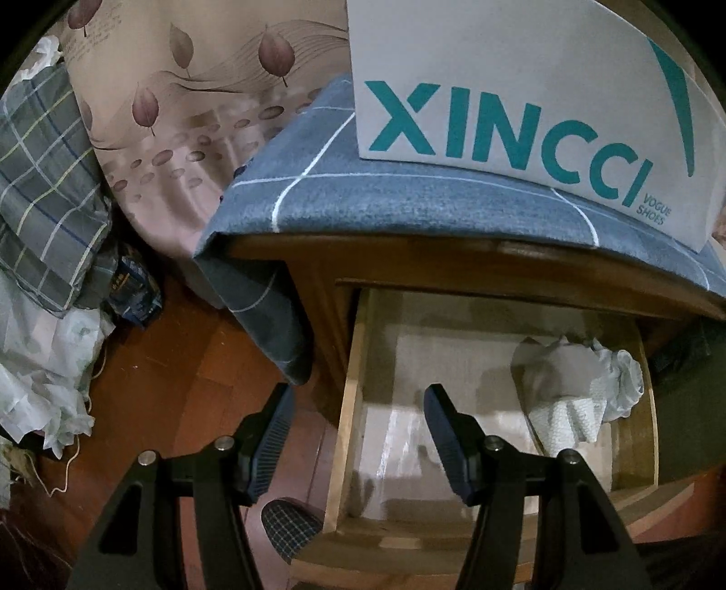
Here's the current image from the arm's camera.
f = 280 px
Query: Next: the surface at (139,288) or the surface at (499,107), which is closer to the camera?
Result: the surface at (499,107)
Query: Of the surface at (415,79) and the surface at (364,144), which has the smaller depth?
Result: the surface at (415,79)
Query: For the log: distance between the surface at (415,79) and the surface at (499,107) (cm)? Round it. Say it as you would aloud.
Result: four centimetres
